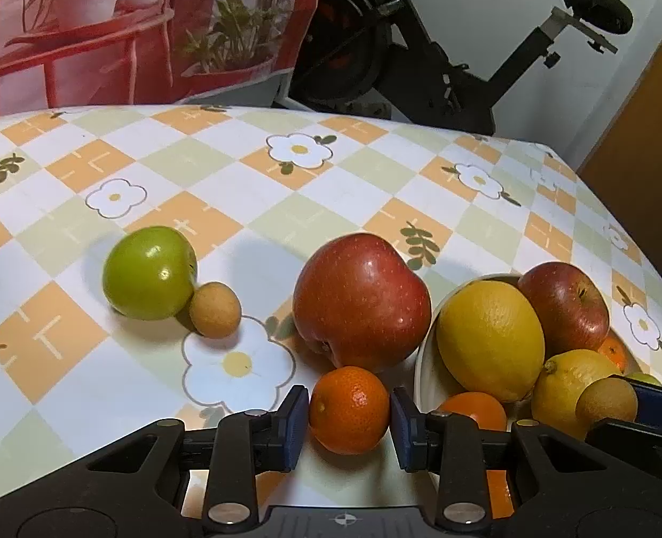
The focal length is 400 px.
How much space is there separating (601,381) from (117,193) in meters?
0.293

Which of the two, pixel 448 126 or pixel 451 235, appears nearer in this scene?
pixel 451 235

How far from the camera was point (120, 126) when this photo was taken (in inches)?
11.66

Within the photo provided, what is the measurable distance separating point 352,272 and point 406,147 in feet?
0.812

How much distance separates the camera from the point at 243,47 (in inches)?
36.44

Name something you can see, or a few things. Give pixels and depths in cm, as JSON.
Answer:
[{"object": "apples", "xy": [361, 301], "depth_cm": 16.7}, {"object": "table", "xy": [61, 261], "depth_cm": 19.5}, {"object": "tablecloth", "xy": [61, 219], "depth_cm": 21.5}, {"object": "mandarin", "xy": [349, 409], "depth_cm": 13.6}]

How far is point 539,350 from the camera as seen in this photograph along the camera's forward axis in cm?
17.4

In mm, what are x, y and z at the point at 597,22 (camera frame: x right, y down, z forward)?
(655, -647, 695)

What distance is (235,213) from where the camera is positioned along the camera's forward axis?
25.4 centimetres

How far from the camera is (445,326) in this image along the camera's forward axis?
186mm

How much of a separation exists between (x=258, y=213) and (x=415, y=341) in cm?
14.0

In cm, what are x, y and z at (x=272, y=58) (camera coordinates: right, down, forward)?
(-17.5, -61.6, 104.6)

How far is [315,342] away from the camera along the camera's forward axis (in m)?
0.178

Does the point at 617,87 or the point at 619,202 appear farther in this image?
the point at 617,87

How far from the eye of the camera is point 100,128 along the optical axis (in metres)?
0.287

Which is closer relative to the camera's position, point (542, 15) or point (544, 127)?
point (542, 15)

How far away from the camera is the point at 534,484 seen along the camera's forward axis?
0.063 metres

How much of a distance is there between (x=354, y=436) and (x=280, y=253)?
0.133m
